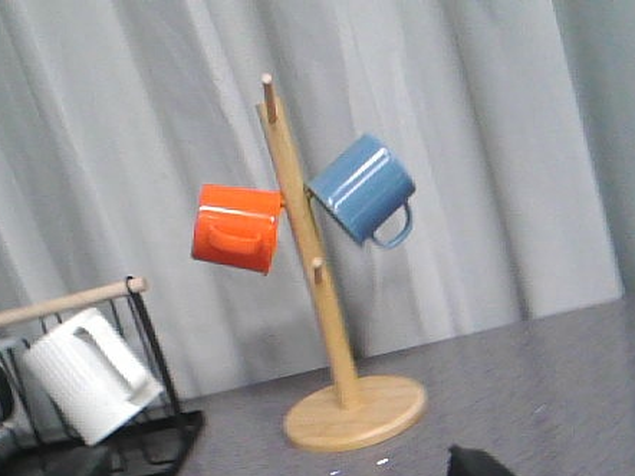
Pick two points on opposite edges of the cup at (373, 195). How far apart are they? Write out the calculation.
Physical size ≈ 6.9 cm
Opposite edges: (341, 224), (404, 168)
Size in pixels = √((404 - 341)² + (224 - 168)²) = 84 px
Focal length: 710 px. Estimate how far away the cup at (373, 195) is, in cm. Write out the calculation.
Depth = focal length × physical size / size in pixels = 710 × 6.9 / 84 = 58.3 cm
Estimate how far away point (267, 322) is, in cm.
82.0
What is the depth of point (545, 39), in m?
0.670
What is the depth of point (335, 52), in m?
0.706
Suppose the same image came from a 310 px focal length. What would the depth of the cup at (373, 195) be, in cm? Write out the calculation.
Depth = focal length × physical size / size in pixels = 310 × 6.9 / 84 = 25.5 cm
